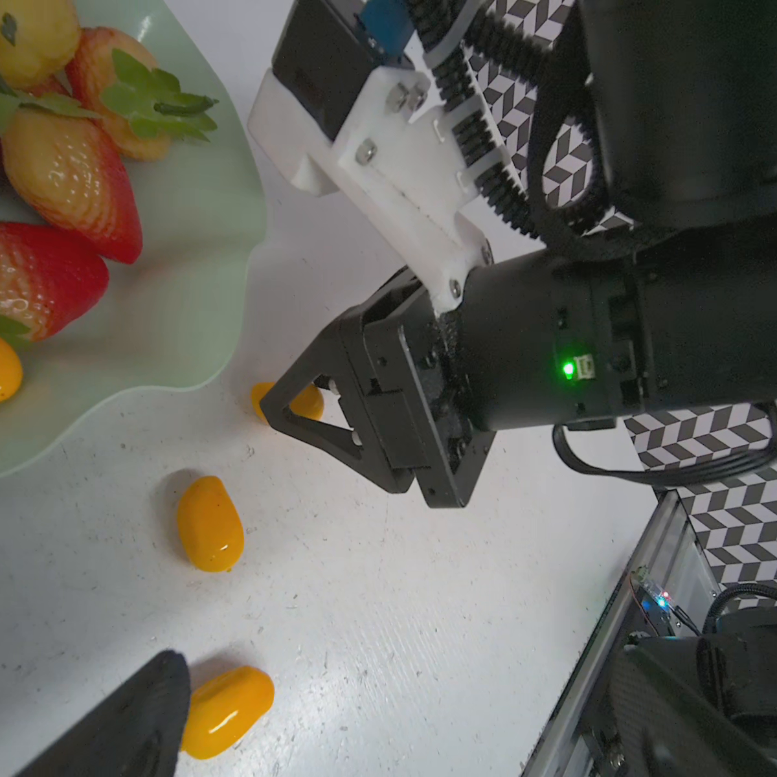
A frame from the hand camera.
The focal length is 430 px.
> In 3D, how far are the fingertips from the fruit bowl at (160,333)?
About 134 mm.
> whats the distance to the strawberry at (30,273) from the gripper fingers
Distance is 161 mm.
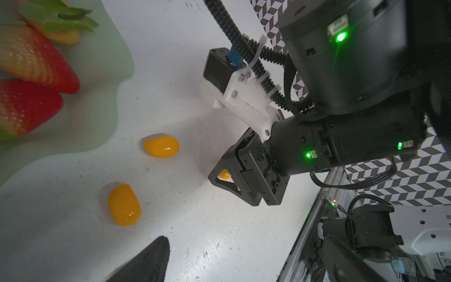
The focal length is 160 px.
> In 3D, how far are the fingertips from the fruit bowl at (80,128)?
About 150 mm.
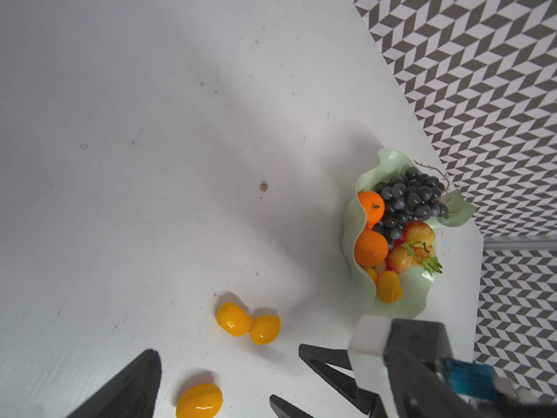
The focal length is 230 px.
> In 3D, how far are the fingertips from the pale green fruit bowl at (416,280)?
About 370 mm.
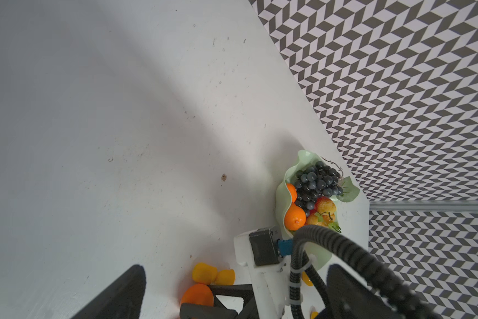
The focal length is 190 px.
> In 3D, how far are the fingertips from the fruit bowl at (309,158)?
About 364 mm.
